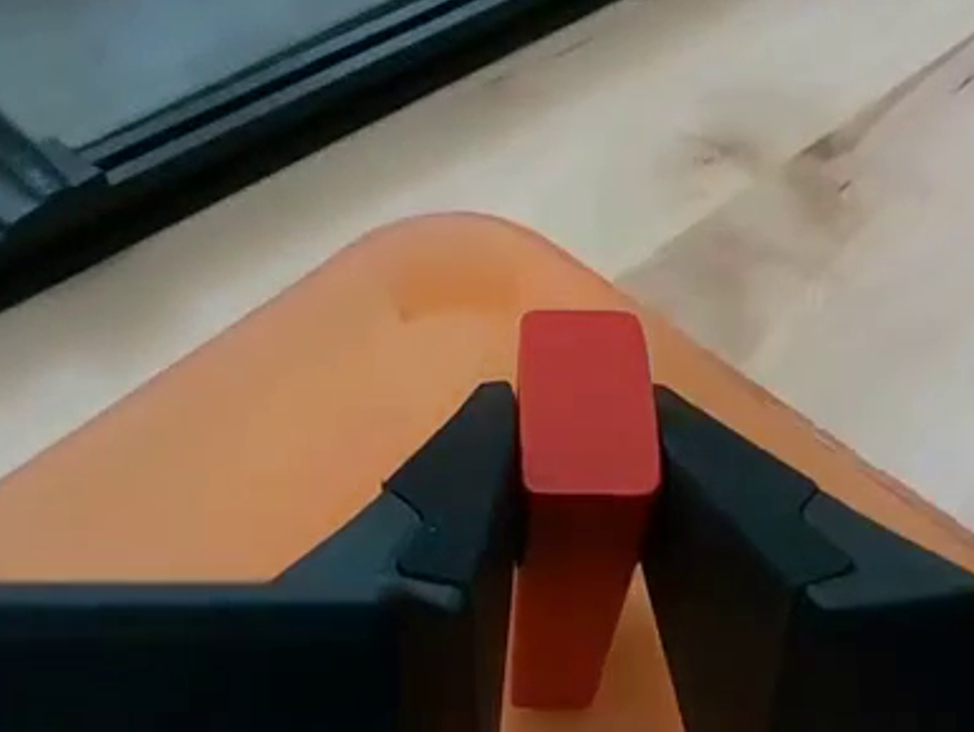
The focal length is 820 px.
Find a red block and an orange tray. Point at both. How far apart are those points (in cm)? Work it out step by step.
Red block: at (584, 485), depth ≈ 8.2 cm
Orange tray: at (190, 453), depth ≈ 17.6 cm
Difference in the image plane ≈ 7.7 cm
Depth difference = 17.6 − 8.2 = 9.4 cm
Total distance = √(difference in the image plane² + depth difference²) = √(7.7² + 9.4²) = 12.2 cm
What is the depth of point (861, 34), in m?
0.27
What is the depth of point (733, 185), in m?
0.23
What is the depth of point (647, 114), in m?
0.25
